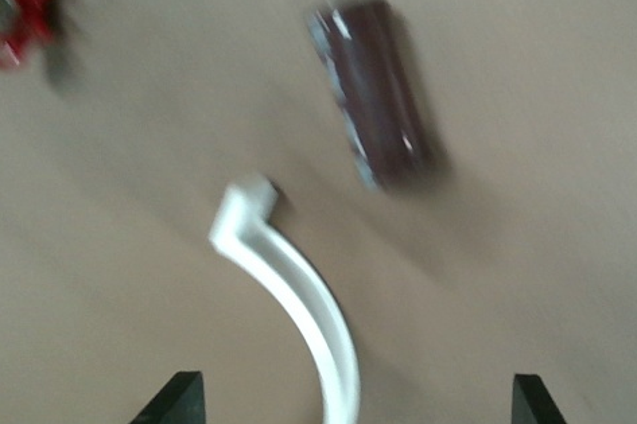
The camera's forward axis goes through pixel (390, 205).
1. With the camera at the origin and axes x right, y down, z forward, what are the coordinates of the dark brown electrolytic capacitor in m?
(-0.013, -0.056, 0.171)
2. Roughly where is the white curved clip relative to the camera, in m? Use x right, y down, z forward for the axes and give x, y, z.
(-0.057, 0.013, 0.203)
